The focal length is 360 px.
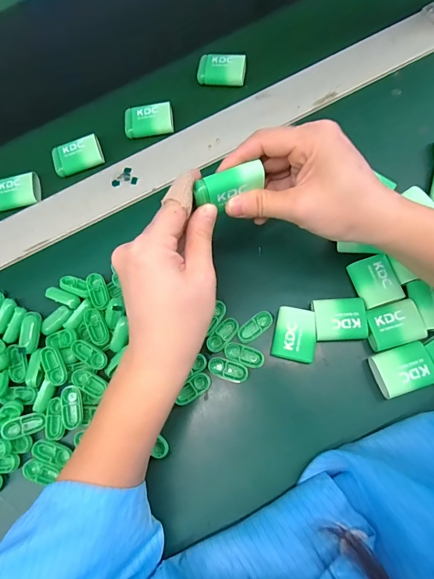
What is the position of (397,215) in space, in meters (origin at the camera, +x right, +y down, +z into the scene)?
(0.116, -0.048, 0.232)

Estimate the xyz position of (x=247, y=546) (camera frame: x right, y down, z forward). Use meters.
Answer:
(0.021, 0.176, 0.244)

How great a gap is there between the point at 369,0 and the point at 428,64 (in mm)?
132

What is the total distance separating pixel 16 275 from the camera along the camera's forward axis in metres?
0.350

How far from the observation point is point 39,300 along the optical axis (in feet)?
1.118

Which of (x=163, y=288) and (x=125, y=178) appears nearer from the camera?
(x=163, y=288)

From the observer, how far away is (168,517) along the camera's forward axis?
27.8 cm

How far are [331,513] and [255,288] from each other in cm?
18.9

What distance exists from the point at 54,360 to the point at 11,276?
0.350 feet

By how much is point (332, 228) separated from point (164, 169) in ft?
0.666

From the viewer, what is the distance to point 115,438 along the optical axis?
0.730ft

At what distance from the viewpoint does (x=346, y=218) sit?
233 millimetres

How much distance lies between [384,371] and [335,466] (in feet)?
0.272

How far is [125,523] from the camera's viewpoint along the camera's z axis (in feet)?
0.736

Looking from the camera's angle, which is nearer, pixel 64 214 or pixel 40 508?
pixel 40 508

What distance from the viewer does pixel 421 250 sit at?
237mm

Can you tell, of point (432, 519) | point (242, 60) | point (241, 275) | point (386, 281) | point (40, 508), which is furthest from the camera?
point (242, 60)

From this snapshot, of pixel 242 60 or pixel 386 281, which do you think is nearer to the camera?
pixel 386 281

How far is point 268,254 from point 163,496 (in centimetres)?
22.7

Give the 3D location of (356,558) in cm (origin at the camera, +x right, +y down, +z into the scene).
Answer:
(8.0, 15.4, 20.5)

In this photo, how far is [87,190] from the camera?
37.0 cm

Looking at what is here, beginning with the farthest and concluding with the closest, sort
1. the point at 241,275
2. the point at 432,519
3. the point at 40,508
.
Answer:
the point at 241,275 > the point at 40,508 > the point at 432,519

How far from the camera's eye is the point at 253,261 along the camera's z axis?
0.345 metres
